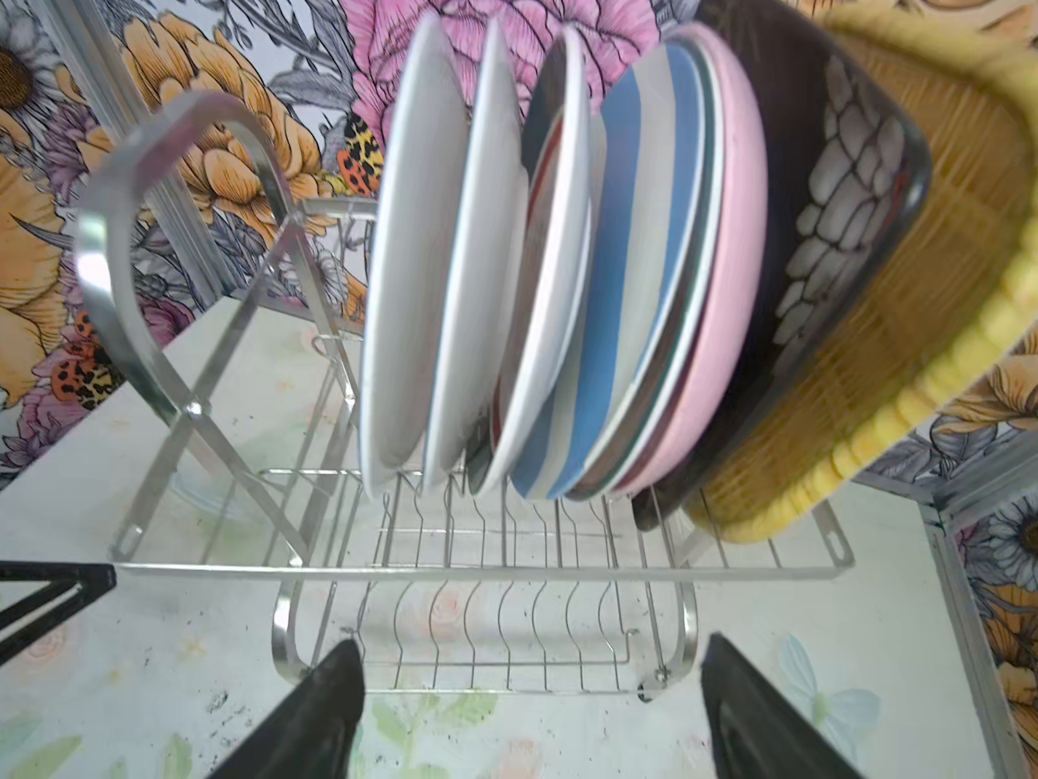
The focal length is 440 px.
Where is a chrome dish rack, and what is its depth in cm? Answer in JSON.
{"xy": [495, 593], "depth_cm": 48.1}
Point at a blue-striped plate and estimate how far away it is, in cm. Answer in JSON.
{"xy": [655, 104], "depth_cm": 15.1}
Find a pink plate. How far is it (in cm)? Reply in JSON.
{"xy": [741, 220], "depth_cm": 12.4}
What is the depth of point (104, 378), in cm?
59.9
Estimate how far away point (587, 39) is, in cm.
38.8
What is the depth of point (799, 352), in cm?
13.1
